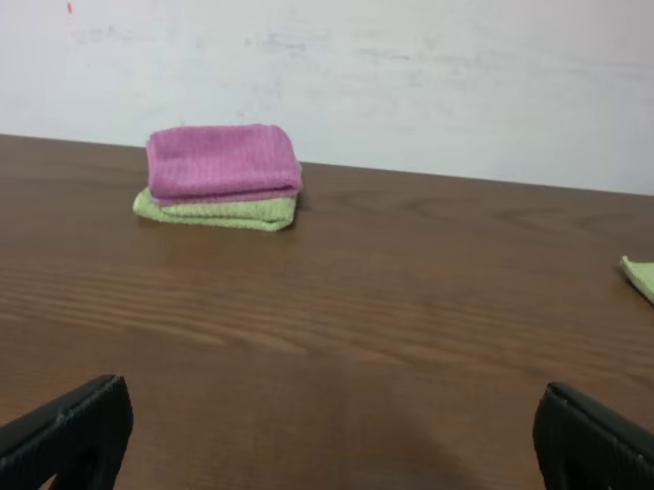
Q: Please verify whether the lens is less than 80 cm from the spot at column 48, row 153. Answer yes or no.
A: Yes.
